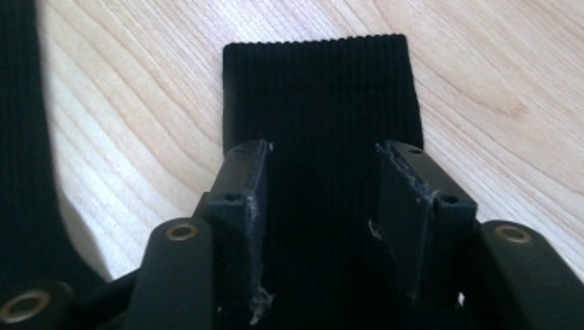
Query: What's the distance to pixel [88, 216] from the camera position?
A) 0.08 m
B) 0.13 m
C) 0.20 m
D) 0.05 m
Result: B)
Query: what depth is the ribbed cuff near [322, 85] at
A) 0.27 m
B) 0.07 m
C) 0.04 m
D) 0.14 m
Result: D)
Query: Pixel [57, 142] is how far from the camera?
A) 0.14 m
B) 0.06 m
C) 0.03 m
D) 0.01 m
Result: A)
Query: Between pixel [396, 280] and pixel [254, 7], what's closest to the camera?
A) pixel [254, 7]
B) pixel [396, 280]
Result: B)
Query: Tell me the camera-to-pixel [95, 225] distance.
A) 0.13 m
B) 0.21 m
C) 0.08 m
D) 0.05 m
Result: A)
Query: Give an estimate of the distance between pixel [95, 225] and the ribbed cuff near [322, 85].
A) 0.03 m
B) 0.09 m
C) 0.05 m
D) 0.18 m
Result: B)
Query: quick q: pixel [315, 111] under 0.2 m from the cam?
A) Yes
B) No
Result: A)
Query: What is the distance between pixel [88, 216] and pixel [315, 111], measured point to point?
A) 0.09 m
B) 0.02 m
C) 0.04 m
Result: A)
